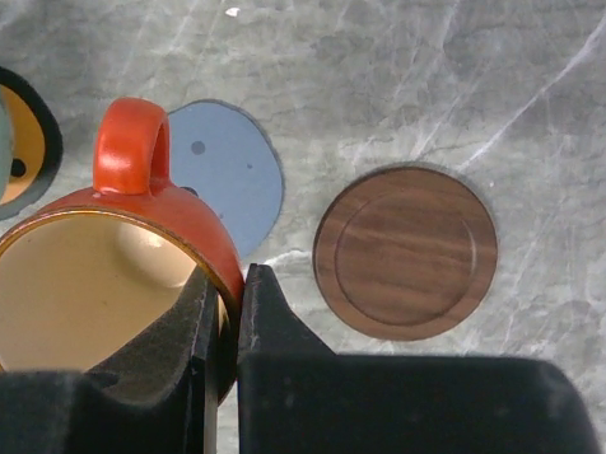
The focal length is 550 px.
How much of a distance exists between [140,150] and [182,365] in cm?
5.6

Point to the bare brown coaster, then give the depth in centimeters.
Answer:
(404, 253), 28.0 centimeters

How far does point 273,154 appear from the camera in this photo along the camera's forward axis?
10.63 inches

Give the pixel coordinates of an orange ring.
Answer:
(29, 145)

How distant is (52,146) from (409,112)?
6.96 inches

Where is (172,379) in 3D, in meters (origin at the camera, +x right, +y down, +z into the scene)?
(-0.017, 0.020, 0.071)

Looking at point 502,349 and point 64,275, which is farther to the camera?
point 502,349

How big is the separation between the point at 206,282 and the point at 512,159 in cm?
20.1

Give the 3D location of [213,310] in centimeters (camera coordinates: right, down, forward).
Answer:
(-1.8, 1.6, 10.7)

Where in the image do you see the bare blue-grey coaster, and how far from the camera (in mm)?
[233, 165], 270 mm

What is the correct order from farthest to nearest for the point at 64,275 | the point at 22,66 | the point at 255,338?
1. the point at 22,66
2. the point at 64,275
3. the point at 255,338

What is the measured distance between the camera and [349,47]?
26.0cm

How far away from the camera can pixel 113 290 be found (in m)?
0.146

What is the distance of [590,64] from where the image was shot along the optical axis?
265mm

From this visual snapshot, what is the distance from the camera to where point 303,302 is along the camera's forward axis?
29.1 centimetres

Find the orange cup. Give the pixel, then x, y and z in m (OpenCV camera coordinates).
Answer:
(92, 285), at (-0.056, 0.015, 0.142)

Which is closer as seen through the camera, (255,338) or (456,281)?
(255,338)

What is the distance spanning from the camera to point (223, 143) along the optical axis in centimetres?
26.7

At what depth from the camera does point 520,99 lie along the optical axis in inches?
10.55

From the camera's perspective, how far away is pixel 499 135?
0.892 ft

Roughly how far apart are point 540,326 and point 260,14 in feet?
0.694
